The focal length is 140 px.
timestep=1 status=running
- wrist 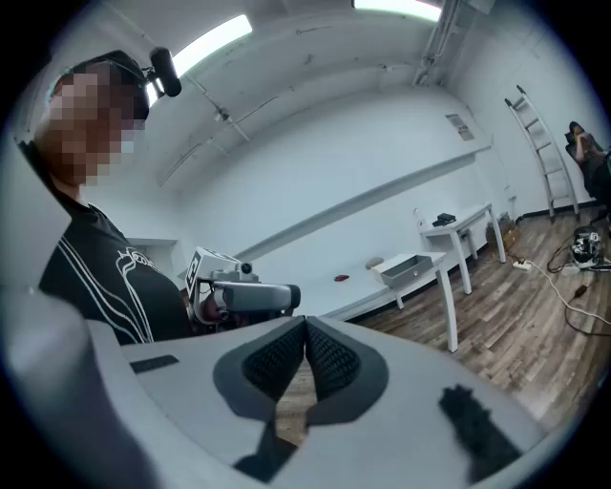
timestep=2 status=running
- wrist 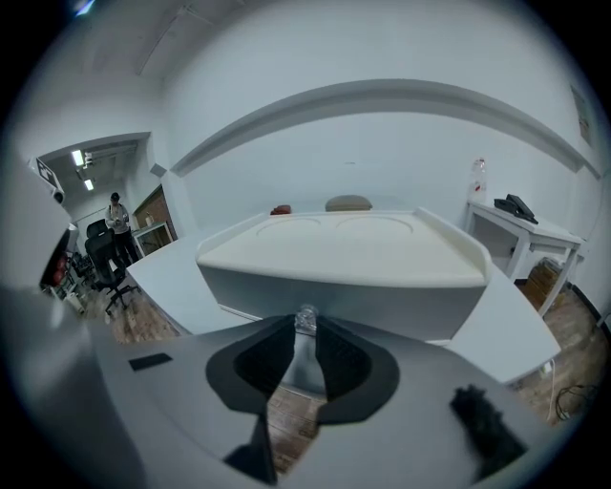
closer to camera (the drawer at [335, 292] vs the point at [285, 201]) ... The drawer at [335, 292].
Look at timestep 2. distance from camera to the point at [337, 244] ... 4.8in.
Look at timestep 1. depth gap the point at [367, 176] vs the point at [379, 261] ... 16.6in.
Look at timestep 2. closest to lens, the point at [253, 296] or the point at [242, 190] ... The point at [253, 296].
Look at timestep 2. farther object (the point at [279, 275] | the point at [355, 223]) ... The point at [355, 223].
